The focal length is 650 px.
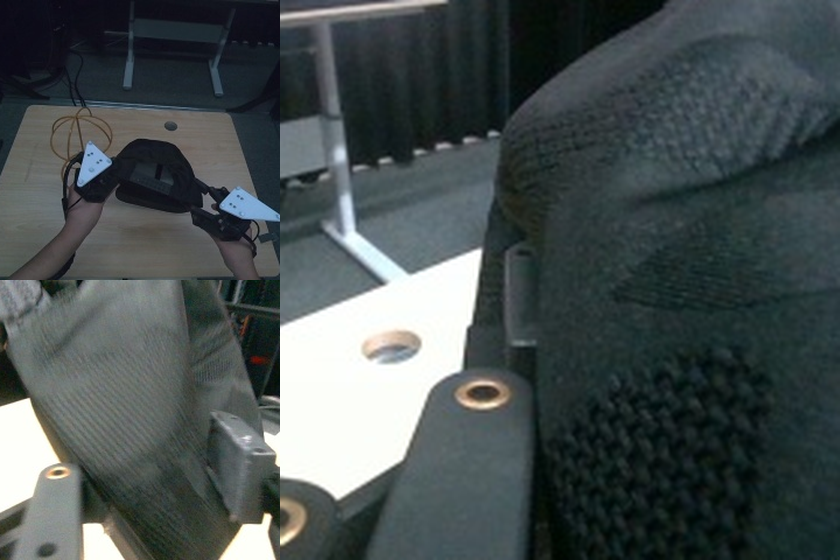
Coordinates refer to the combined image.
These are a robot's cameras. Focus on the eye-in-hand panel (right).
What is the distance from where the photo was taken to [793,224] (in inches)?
2.63

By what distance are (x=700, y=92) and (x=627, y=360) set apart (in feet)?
0.109

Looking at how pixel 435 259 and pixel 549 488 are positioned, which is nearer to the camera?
pixel 549 488

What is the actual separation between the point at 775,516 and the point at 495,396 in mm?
38

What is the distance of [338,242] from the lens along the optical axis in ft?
6.370

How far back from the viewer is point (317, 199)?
2223 millimetres

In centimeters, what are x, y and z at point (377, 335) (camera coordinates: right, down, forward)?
(-15.4, 4.7, 53.9)

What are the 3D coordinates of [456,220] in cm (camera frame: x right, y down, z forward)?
(-34.4, -19.3, 211.7)

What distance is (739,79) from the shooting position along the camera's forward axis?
78 mm

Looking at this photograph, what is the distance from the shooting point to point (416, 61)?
236.9 cm

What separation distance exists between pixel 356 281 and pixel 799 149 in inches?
70.80

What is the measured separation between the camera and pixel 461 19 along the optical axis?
7.919 ft

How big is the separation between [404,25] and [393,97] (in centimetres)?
26.2

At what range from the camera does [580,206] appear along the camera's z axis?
85mm

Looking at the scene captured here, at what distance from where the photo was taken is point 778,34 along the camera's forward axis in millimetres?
80

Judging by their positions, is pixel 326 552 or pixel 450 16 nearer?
pixel 326 552

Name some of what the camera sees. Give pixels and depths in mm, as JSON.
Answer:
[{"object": "knit", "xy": [826, 360], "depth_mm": 60}]

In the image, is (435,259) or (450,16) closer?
(435,259)
